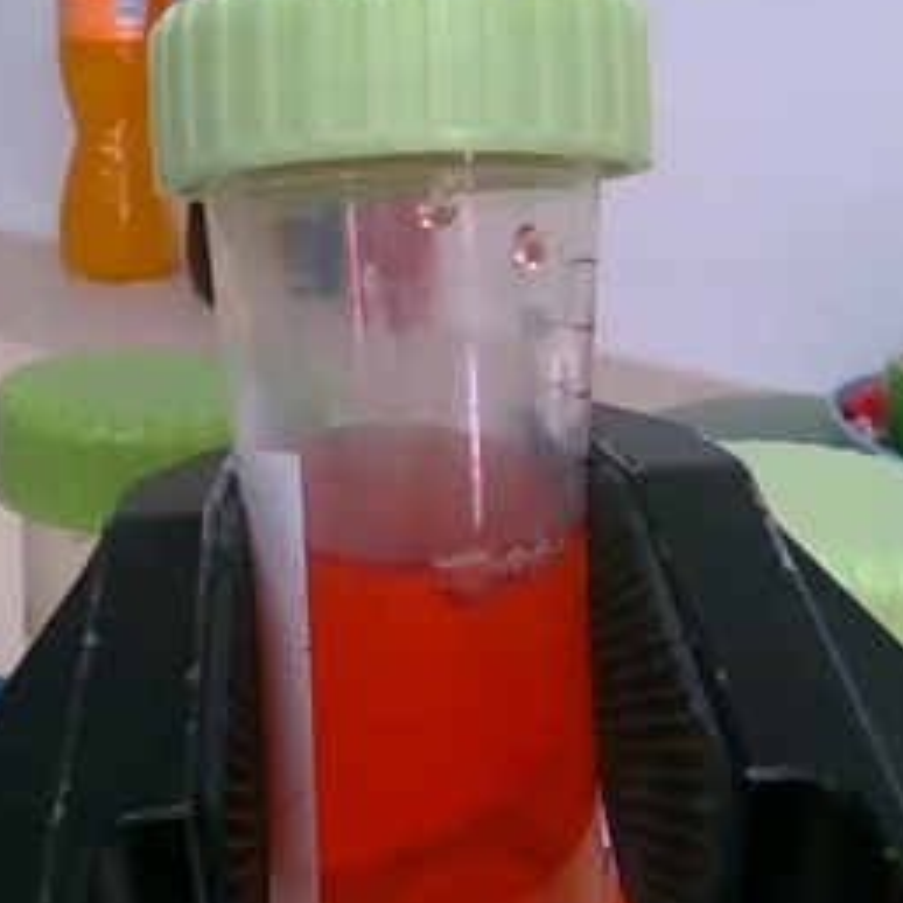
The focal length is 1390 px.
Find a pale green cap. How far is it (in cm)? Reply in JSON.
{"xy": [456, 54], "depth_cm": 7.6}
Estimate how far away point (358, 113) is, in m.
0.076
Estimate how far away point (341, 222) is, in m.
0.081
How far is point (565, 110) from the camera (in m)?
0.079
